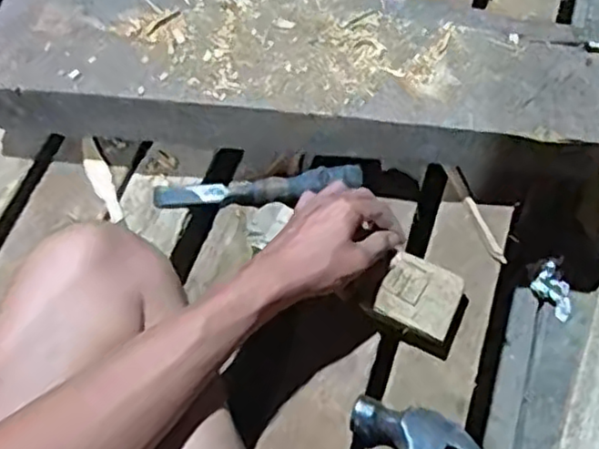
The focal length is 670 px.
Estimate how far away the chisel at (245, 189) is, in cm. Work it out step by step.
Endpoints: (154, 203), (363, 178)
Actual span: about 19.6 cm
Span in pixels = sqrt((363 - 154)^2 + (203 - 178)^2) = 210 px
Distance from the camera = focal length * actual span / span in pixels = 670 * 19.6 / 210 = 62.5 cm
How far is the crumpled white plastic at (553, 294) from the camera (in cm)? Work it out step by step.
Endpoints: (539, 268), (568, 320)
Actual span: about 6.0 cm
Span in pixels = sqrt((568 - 539)^2 + (320 - 268)^2) = 60 px
Distance from the camera = focal length * actual span / span in pixels = 670 * 6.0 / 60 = 67.0 cm
